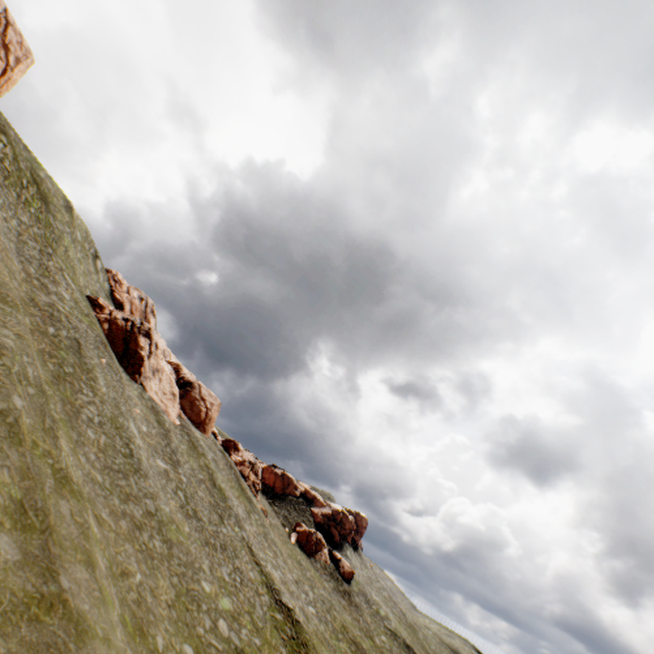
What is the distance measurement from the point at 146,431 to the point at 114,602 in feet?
79.5

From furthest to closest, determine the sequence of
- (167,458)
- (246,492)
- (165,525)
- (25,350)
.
(246,492) → (167,458) → (165,525) → (25,350)

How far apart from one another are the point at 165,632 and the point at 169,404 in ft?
109

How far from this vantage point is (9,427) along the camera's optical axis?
1658 centimetres

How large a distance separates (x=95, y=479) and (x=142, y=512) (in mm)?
5034

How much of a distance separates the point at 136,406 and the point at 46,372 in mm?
14979

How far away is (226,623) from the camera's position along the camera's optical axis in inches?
1202

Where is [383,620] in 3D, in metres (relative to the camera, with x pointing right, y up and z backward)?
(9.43, -50.07, -67.38)

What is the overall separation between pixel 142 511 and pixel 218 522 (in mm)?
13997

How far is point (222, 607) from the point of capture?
3170cm

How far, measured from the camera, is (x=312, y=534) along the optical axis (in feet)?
230

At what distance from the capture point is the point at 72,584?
51.0ft

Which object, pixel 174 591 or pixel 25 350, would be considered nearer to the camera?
pixel 25 350

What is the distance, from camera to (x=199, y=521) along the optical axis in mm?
38927

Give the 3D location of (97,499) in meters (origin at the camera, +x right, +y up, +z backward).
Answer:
(-14.32, -10.79, -25.38)

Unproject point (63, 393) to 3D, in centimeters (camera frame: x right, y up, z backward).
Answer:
(-1910, -493, -3009)

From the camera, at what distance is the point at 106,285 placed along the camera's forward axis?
6744cm

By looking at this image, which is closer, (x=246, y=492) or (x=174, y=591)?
(x=174, y=591)

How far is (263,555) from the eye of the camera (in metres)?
45.9

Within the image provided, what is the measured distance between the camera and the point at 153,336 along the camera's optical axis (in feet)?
180

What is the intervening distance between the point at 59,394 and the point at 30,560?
57.7 feet

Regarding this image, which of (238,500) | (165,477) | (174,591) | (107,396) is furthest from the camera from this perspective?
(238,500)

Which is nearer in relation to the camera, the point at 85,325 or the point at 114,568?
the point at 114,568
